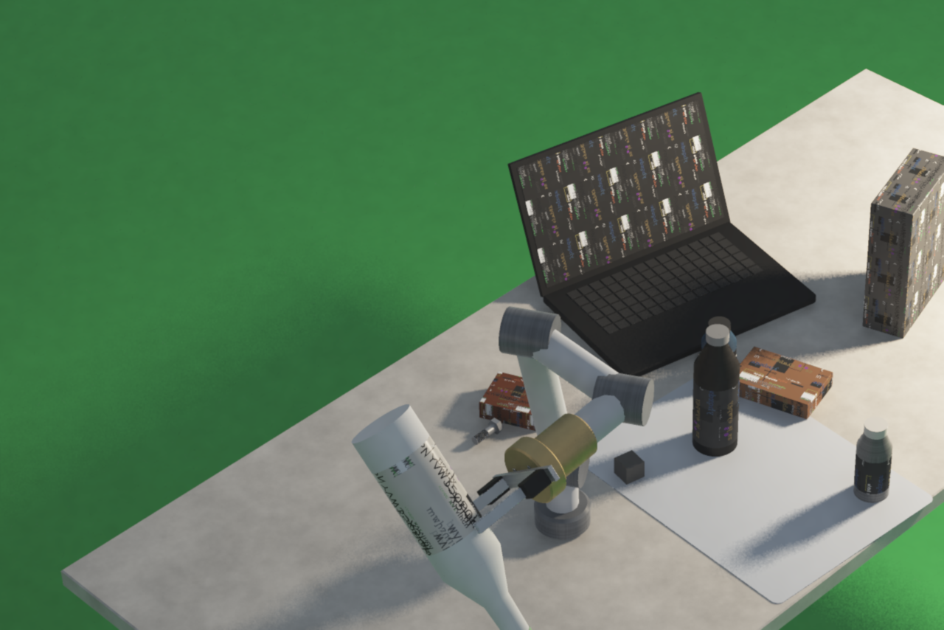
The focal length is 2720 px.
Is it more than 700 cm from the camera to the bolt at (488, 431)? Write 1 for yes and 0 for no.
0
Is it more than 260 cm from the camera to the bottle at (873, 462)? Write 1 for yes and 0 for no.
1
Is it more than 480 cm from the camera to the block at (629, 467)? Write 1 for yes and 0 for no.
0
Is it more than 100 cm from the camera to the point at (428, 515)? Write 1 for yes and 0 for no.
1
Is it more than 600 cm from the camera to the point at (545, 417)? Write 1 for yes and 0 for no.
0
